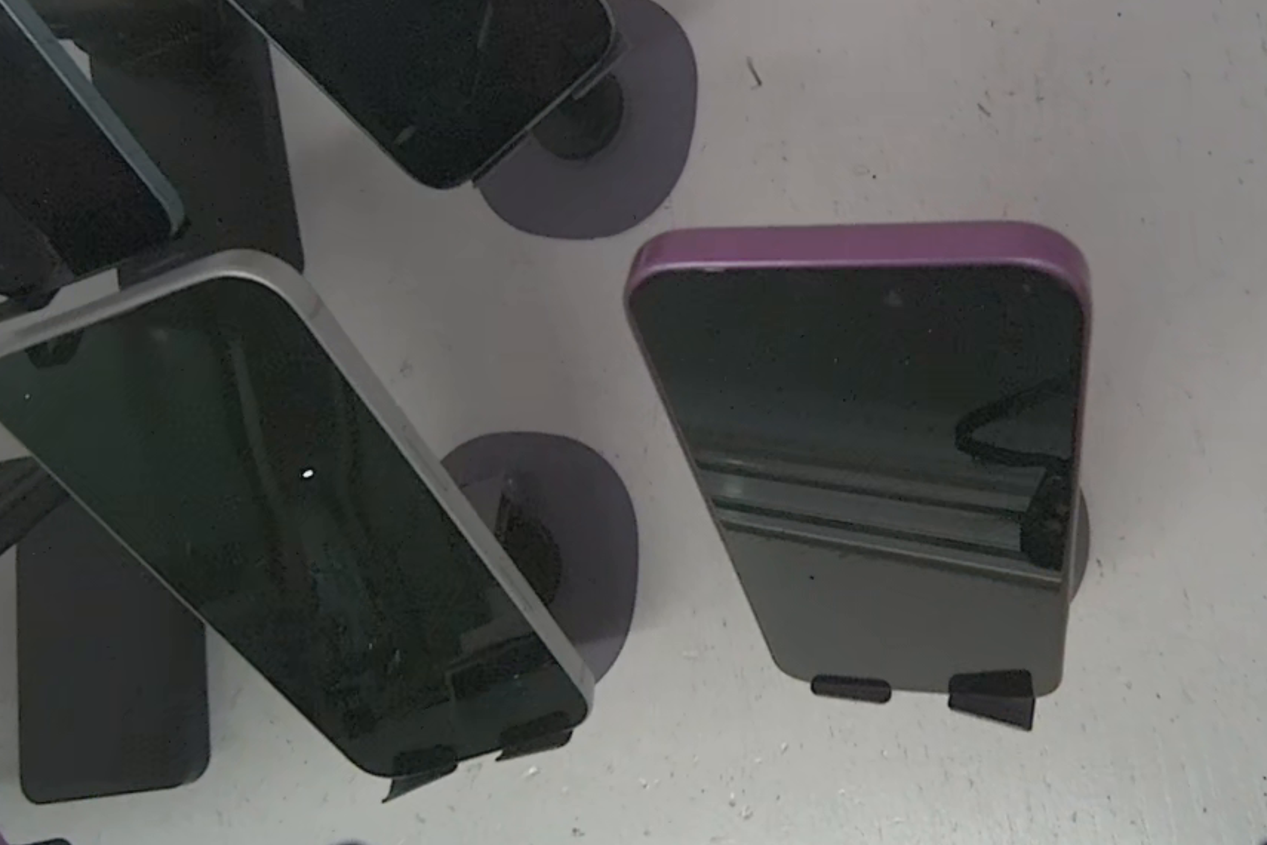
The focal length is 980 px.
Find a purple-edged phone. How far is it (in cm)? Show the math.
Location: (883, 466)
Opposite edges: (695, 476), (1079, 476)
Size in the image = 1079 − 695 = 384 px
True size ≈ 6.7 cm
Depth = focal length × true size / size in the image = 980 × 6.7 / 384 = 17.1 cm
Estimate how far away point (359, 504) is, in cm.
21.2
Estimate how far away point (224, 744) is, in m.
0.342
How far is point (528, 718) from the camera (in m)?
0.260
